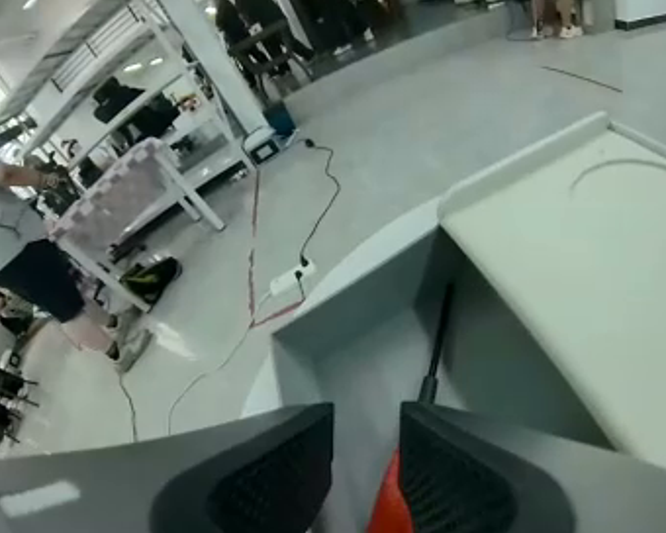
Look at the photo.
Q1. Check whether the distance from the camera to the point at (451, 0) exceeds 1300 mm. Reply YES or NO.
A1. YES

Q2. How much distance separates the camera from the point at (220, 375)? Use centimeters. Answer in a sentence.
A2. The point at (220, 375) lies at roughly 120.2 cm from the camera.

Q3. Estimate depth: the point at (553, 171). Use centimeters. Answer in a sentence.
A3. From where the picture was taken, the point at (553, 171) is about 14.1 cm away.

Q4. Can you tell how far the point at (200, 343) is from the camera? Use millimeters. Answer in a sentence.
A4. Relative to the camera, the point at (200, 343) sits at a depth of 1384 mm.

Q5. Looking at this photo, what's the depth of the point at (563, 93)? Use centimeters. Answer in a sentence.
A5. The point at (563, 93) sits 131.7 cm from the camera.

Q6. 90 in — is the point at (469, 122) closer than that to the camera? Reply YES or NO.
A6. YES

